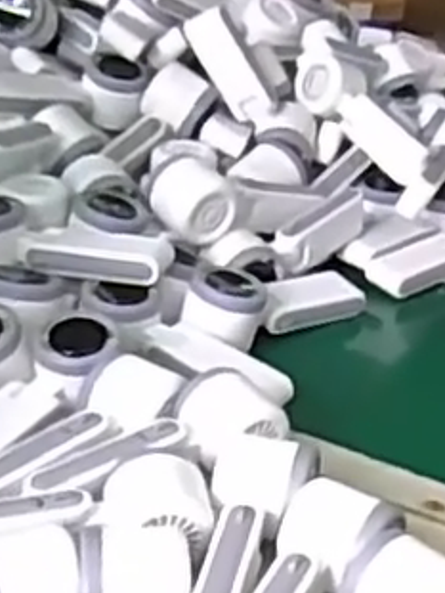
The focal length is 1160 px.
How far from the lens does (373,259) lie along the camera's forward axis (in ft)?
3.368

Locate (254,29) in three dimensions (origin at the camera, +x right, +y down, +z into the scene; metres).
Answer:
(0.034, -0.274, 1.203)

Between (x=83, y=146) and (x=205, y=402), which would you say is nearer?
(x=205, y=402)

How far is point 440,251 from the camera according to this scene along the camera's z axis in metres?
1.045

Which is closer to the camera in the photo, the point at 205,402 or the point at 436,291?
the point at 205,402

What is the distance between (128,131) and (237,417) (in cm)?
42.6

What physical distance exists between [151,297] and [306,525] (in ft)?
0.946

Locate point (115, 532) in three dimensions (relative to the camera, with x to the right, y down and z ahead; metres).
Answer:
(-0.054, 0.120, 0.593)

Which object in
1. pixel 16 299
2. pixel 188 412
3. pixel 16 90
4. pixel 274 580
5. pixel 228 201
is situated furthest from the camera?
pixel 16 90

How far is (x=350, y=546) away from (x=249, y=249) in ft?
1.210

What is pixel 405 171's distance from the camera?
41.52 inches

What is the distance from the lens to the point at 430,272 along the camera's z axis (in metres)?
1.026

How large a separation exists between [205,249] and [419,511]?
12.75 inches

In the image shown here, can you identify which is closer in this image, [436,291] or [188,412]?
[188,412]

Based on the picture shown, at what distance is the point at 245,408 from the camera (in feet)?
2.353

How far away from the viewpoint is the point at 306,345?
1041mm

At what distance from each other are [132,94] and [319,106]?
7.04 inches

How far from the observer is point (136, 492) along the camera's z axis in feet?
2.113

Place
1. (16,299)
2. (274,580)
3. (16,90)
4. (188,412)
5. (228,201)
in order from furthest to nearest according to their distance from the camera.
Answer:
(16,90), (228,201), (16,299), (188,412), (274,580)

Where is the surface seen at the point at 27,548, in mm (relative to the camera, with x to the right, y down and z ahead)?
(-96, 124, 580)

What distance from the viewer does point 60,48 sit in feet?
3.749

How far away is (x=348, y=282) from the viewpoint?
0.959 m

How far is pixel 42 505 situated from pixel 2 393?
138mm
